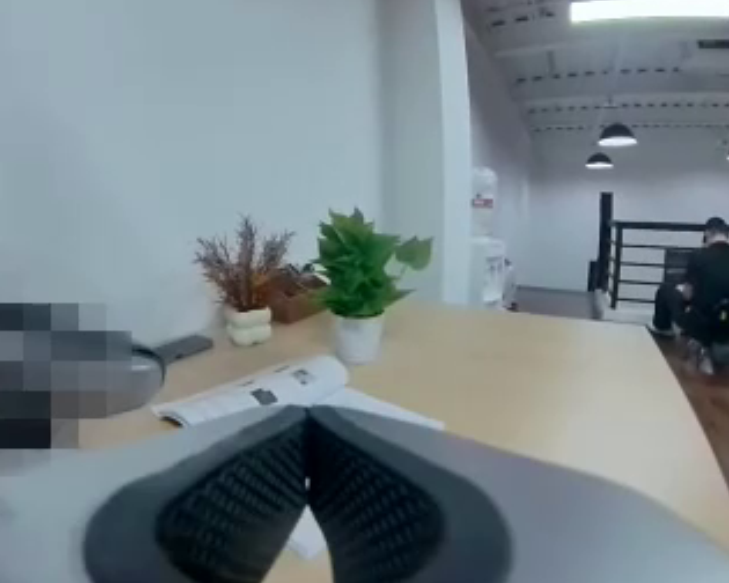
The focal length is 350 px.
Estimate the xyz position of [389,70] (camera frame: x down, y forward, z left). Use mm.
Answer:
(-1039, 1458, -148)

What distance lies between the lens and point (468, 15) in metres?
2.473

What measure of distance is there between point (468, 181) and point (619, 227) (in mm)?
2021

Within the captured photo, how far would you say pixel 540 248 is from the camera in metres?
4.971

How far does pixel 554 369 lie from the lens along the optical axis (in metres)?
0.638

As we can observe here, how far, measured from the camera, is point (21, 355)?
10.4 cm

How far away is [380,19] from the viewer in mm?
1348

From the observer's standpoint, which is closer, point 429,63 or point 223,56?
point 223,56

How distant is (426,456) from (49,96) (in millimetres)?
785

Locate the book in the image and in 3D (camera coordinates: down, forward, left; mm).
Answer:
(260, 394), at (140, 450, 135)

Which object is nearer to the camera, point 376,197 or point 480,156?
point 376,197

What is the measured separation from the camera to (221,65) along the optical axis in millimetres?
731

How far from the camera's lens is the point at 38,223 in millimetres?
465

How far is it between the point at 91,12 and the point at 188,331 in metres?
0.765

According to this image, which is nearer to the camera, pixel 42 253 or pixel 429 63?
pixel 42 253

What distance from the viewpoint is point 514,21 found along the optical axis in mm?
2694

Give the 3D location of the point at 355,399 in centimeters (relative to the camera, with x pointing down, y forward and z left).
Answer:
(16.3, 52.6, 1.2)

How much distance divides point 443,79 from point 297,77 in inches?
30.96
